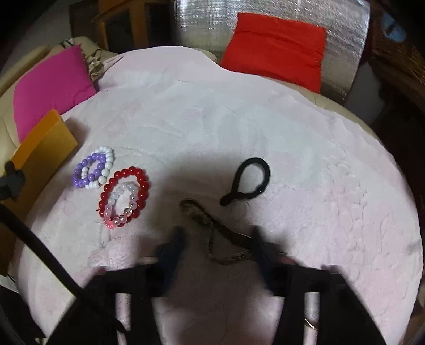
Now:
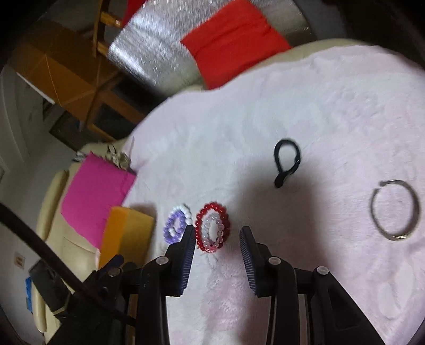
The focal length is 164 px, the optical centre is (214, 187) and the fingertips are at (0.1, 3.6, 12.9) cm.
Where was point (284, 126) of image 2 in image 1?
[267, 147]
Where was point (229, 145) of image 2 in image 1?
[200, 123]
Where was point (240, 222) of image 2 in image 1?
[157, 213]
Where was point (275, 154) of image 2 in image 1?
[240, 166]
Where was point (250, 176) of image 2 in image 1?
[198, 169]
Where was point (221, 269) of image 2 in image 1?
[109, 252]
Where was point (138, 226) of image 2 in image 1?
[57, 143]
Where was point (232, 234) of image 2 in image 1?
[139, 221]
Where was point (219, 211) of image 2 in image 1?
[141, 184]
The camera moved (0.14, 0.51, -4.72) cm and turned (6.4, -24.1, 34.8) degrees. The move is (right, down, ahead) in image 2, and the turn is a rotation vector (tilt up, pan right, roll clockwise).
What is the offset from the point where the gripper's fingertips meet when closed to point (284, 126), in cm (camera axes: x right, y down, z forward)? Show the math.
In image 1: (267, 147)
Lens distortion: too large to triangulate
Estimated depth ≈ 20.9 cm
Right of the camera ≈ 10.0 cm
Down from the camera ≈ -8.7 cm
From the fingertips = (right, down, depth) - fingertips = (10.0, -8.7, 20.9) - (0.1, 3.6, 12.9) = (9.9, -12.3, 8.0) cm
Is that point where the fingertips would close? no
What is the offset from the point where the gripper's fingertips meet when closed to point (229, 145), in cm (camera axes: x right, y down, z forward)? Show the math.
In image 1: (200, 123)
Lens distortion: small
Without the rotation = (200, 123) rotated by (-6.4, 24.1, -34.8) degrees = (237, 141)
Disparity in x = 237 - 229 = 8 px, too small to triangulate
Estimated depth ≈ 27.3 cm
Right of the camera ≈ 2.6 cm
Down from the camera ≈ -7.2 cm
From the fingertips = (right, down, depth) - fingertips = (2.6, -7.2, 27.3) - (0.1, 3.6, 12.9) = (2.5, -10.8, 14.4) cm
Is that point where the fingertips would close? no
